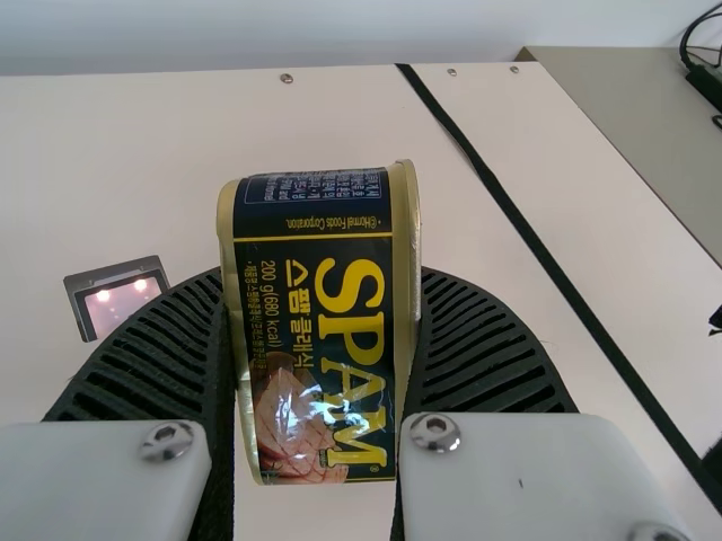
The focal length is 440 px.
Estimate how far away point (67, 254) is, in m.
0.300
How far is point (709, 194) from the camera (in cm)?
68.9
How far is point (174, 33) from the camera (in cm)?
44.0
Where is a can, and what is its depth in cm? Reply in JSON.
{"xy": [322, 264], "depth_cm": 10.7}
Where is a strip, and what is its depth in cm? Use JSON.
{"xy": [602, 338], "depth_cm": 43.9}
